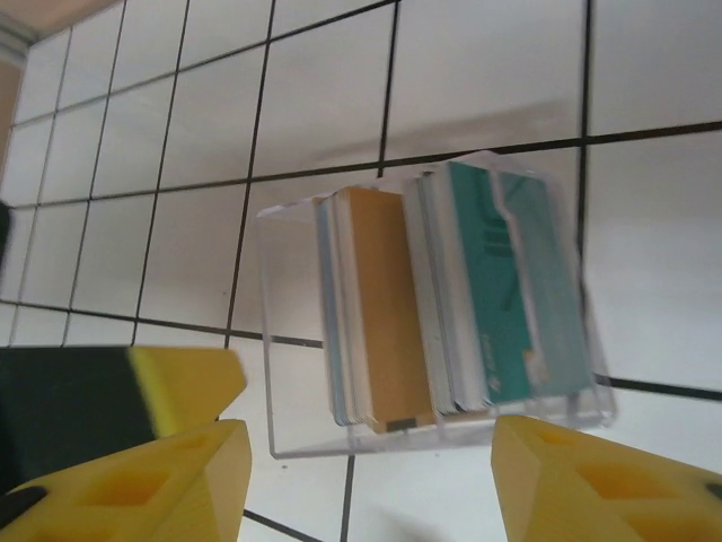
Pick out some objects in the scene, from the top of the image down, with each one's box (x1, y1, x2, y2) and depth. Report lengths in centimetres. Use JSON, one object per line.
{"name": "clear plastic card box", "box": [255, 151, 616, 458], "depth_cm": 24.3}
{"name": "teal card", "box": [447, 163, 532, 403], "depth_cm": 15.4}

